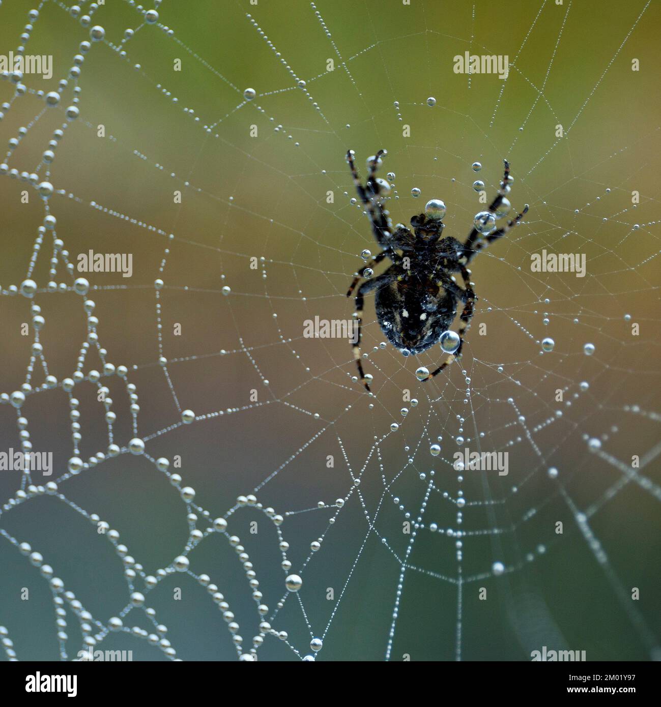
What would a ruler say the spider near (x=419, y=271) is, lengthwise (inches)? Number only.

0.8

